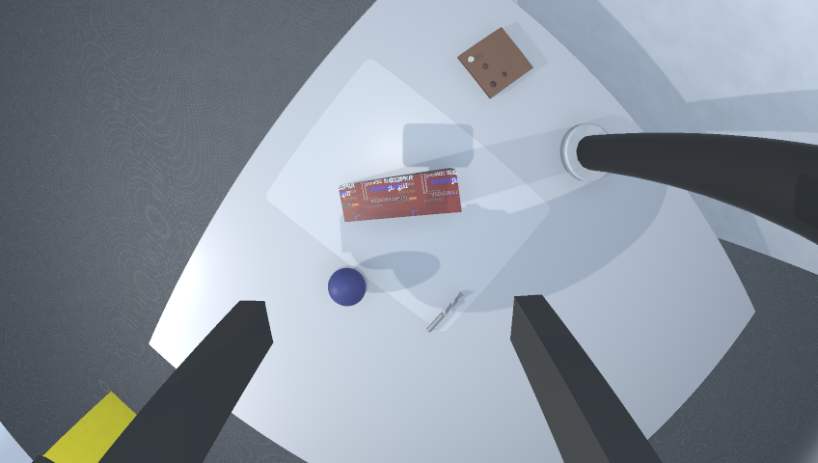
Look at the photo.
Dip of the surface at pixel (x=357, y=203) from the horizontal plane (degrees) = 22
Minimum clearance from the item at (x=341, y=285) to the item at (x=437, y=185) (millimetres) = 67
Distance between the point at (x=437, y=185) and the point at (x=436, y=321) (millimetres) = 221
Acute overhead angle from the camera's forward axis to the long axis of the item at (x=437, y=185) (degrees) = 81
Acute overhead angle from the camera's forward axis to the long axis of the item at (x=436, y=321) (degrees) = 38
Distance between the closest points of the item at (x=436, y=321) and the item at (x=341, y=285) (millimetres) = 117
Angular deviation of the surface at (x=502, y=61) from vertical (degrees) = 90
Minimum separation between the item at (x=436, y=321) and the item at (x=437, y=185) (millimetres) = 134
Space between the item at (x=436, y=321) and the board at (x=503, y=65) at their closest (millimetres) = 293
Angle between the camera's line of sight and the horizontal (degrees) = 78
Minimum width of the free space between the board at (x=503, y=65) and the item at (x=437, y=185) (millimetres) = 118
